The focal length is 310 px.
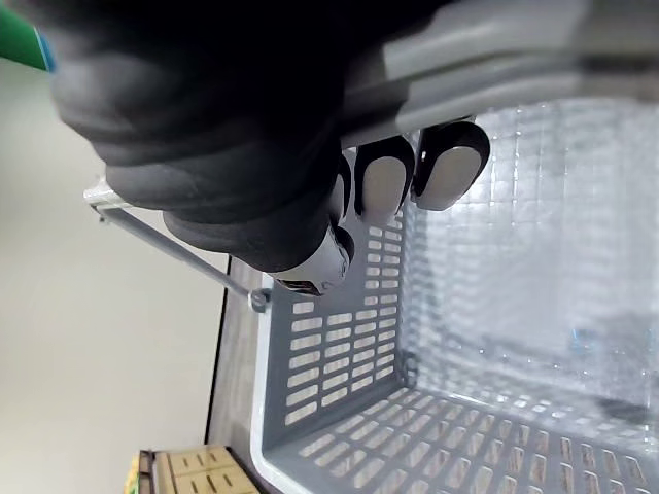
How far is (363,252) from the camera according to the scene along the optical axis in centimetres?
31.8

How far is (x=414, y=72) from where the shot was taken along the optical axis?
0.199 ft

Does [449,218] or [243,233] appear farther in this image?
[449,218]

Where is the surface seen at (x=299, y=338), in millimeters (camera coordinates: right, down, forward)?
(-19, 68, 266)

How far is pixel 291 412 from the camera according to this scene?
0.262 m

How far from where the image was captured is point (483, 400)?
30.2cm

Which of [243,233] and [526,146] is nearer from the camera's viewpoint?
[243,233]

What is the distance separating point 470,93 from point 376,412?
303 mm

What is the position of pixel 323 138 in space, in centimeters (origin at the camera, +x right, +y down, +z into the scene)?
(0.1, -2.4, 6.2)

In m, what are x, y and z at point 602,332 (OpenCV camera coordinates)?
(0.221, 0.059, 0.243)

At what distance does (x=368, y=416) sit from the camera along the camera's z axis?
29.8cm

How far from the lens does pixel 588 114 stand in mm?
245

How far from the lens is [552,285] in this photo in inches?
10.40

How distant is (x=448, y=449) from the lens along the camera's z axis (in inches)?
9.80

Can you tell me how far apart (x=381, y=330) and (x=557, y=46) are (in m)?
0.317

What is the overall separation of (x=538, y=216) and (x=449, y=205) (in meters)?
0.212

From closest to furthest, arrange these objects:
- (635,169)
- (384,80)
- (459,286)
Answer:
1. (384,80)
2. (635,169)
3. (459,286)

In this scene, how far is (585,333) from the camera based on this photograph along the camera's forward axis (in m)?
0.251

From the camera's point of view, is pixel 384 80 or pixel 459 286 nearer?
pixel 384 80

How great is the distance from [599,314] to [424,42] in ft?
0.947

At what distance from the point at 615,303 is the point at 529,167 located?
12.8cm

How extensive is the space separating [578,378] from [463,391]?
9.7cm

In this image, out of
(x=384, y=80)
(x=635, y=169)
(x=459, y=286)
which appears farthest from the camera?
(x=459, y=286)
